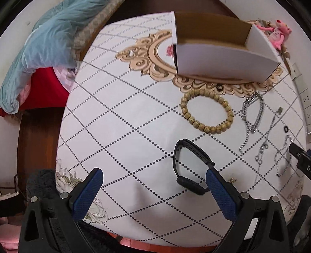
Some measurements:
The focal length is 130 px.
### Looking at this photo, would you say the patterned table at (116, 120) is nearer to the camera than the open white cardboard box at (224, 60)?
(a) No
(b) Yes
a

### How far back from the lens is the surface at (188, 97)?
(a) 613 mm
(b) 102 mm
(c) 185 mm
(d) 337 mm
c

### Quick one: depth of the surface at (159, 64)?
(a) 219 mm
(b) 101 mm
a

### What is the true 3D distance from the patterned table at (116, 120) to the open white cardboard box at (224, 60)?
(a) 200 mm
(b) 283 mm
a

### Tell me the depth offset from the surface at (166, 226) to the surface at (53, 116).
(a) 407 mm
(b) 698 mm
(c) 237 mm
b

